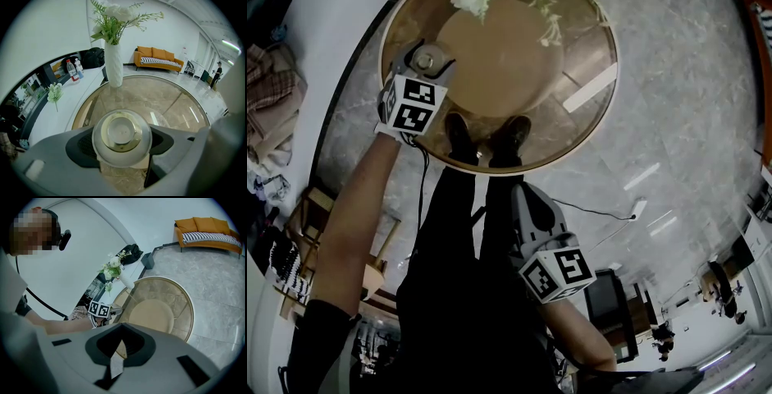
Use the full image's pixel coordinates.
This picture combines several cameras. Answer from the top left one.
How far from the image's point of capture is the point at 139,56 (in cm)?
134.1

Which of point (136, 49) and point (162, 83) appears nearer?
point (162, 83)

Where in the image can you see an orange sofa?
(158, 58)

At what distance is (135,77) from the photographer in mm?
363

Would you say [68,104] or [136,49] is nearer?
[68,104]

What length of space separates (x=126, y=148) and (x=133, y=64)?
2455 millimetres

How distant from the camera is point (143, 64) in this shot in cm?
144.6

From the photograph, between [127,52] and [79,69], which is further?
[127,52]

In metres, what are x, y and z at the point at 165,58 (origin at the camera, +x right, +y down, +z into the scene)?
(1.517, -1.370, 1.516)

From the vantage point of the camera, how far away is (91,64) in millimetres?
741

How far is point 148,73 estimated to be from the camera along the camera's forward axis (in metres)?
1.538

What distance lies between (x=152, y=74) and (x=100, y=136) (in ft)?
6.085

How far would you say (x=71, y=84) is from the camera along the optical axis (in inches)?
18.98

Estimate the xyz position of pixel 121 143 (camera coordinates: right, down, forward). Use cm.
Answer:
(0.0, 6.2, 6.6)

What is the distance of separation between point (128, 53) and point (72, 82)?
2018 mm

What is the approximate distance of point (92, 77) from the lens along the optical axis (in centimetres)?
65.0

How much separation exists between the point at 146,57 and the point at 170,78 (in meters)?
1.008

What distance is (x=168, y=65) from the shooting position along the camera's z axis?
4.457 feet
